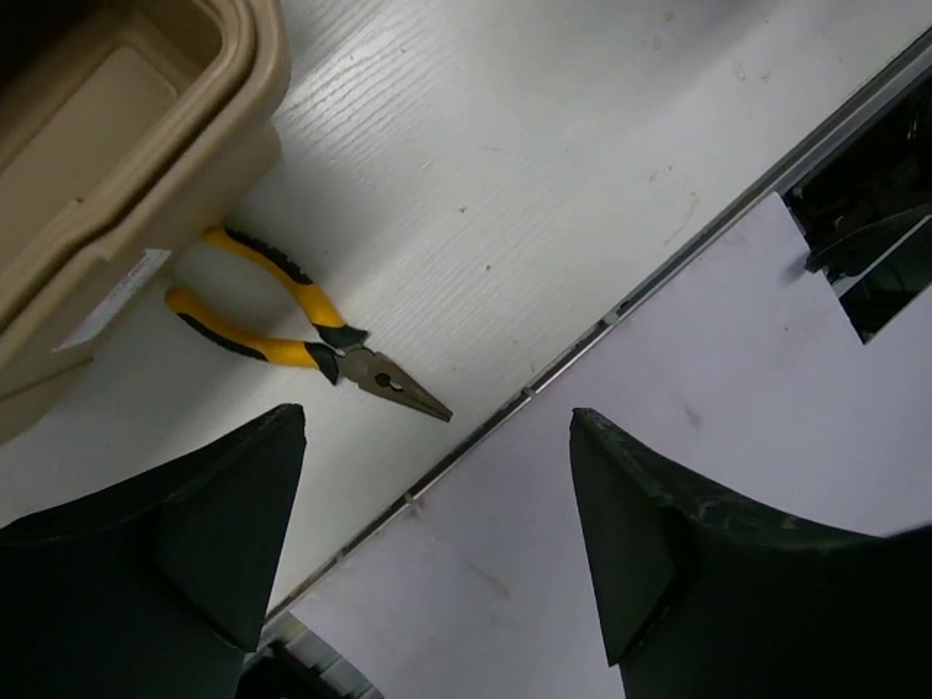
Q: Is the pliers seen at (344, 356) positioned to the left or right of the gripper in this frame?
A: Left, judging by the image.
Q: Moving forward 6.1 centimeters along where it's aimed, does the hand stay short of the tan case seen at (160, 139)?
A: no
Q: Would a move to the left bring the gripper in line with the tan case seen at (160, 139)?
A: yes
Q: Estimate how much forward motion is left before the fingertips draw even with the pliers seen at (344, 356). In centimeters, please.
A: That'd be 11.3 centimeters.
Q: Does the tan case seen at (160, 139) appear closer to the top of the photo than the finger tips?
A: Yes.
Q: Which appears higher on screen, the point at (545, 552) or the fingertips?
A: The fingertips are higher in the image.
